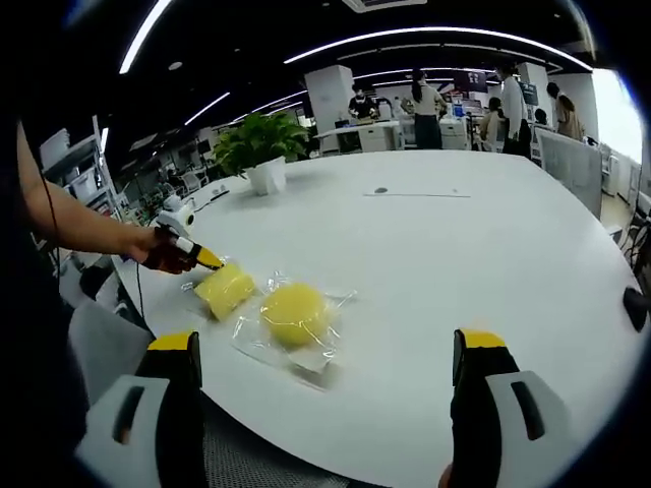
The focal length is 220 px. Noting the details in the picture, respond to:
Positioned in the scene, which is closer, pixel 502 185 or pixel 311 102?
pixel 502 185

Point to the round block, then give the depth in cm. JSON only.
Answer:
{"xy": [294, 312], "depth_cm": 23.6}

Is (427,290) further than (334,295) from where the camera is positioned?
No

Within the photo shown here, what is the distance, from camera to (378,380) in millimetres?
179

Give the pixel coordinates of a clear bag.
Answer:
(305,356)

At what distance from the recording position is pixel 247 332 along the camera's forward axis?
0.875 feet

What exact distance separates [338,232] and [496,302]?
1.062 feet

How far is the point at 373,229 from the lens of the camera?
41.9cm

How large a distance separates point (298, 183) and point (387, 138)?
2.660 meters

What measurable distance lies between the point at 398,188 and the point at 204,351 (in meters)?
0.584

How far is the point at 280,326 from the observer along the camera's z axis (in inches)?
8.99

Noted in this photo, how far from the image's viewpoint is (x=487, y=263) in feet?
0.860

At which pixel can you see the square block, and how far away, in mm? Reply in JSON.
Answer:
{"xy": [225, 289], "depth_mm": 302}

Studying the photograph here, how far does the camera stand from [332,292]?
30.4 cm

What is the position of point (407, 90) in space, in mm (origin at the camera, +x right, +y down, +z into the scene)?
(2503, -4661, 5172)

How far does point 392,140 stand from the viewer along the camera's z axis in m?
3.004

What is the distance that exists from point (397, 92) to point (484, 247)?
7.092 meters

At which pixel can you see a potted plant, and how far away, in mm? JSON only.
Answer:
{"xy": [259, 153], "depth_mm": 704}

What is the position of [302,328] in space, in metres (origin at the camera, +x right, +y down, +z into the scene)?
(-0.027, 0.098, 0.222)

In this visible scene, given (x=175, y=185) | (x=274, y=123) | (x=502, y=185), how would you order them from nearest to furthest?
(x=502, y=185) < (x=274, y=123) < (x=175, y=185)

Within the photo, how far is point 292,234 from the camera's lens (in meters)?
0.481
